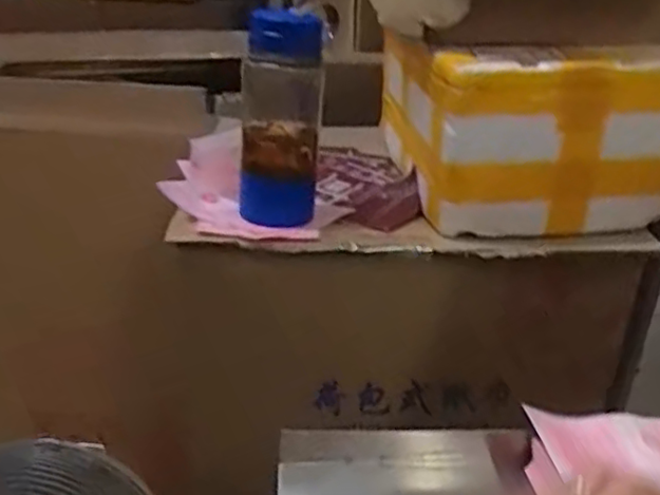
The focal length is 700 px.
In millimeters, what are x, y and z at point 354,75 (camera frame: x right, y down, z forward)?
(40, -271, 1116)

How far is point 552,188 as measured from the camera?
696mm

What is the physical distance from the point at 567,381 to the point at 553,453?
0.313m

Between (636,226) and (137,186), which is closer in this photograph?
(636,226)

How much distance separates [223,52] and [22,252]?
45.84 inches

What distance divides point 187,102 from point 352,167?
0.409 m

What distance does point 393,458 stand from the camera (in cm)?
52.8

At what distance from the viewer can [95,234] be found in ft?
3.619

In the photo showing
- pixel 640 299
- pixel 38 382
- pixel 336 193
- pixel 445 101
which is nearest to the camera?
pixel 445 101

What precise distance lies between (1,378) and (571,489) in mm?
1039

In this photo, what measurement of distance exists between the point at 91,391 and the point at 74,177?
0.383 meters

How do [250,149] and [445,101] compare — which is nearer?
[445,101]

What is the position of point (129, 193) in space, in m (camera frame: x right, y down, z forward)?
(-0.292, -0.078, 1.058)

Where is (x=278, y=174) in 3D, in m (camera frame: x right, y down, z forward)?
(-0.052, -0.075, 0.733)

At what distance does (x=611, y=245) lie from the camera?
70.1 cm

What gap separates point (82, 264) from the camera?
1119 millimetres

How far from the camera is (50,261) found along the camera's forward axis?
1.114m

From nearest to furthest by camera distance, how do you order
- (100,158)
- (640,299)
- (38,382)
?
(640,299) → (100,158) → (38,382)

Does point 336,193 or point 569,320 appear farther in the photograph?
point 336,193

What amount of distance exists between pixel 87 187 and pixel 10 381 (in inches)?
14.60

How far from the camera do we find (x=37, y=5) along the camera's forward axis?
199.2 centimetres

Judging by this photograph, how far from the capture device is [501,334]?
0.755 meters

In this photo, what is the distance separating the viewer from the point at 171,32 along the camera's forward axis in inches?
79.78
